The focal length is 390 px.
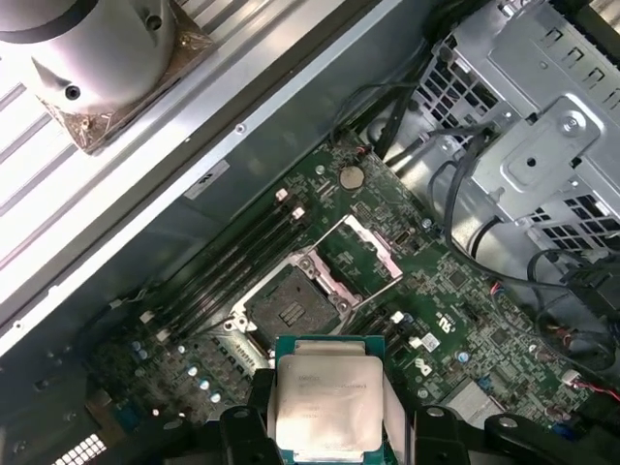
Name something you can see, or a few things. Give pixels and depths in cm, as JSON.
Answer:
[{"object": "cpu", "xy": [324, 402], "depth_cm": 15.4}]

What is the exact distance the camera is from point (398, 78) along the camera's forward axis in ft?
1.10

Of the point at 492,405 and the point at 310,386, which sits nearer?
the point at 310,386

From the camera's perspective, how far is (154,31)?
0.33 meters

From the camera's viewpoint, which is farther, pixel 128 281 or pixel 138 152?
pixel 138 152

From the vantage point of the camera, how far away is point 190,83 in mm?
364

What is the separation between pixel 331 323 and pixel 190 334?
4.67 inches

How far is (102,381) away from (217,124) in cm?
24.8

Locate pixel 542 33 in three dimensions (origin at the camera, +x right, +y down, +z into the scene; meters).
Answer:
(0.155, -0.134, 0.250)

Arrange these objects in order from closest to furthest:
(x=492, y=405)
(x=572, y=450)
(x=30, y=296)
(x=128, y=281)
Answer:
(x=572, y=450) → (x=30, y=296) → (x=128, y=281) → (x=492, y=405)

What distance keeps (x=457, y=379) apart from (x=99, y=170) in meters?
0.37

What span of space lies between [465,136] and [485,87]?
67mm

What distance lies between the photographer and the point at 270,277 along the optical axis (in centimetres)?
32.2

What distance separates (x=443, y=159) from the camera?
34.3 centimetres

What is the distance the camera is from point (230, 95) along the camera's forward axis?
363 mm

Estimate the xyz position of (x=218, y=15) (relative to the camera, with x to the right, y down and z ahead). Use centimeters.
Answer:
(-8.6, -21.4, 36.8)

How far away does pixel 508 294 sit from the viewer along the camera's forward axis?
323 mm

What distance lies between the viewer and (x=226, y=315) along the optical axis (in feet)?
1.06
